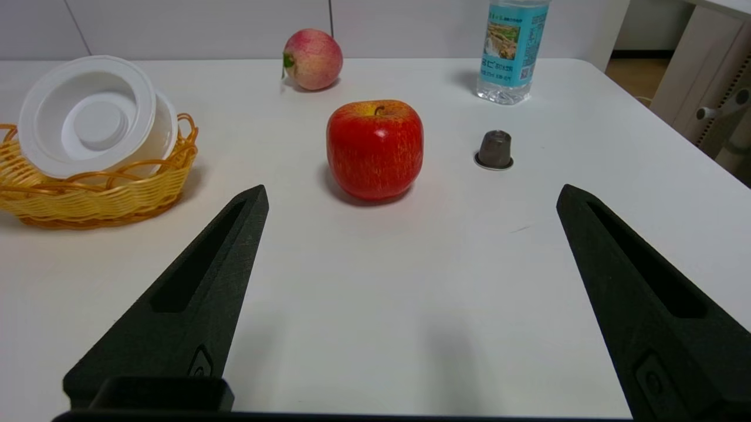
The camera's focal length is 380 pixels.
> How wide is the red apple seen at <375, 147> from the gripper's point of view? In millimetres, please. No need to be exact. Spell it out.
Seventy-four millimetres.
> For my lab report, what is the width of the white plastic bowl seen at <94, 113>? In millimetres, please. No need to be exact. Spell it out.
One hundred ten millimetres.
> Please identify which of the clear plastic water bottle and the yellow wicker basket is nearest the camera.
The yellow wicker basket.
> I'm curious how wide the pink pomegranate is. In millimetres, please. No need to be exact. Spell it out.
Seventy-three millimetres.
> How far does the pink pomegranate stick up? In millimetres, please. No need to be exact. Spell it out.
Sixty-eight millimetres.
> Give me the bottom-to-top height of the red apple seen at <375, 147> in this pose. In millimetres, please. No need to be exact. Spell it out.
Seventy-one millimetres.
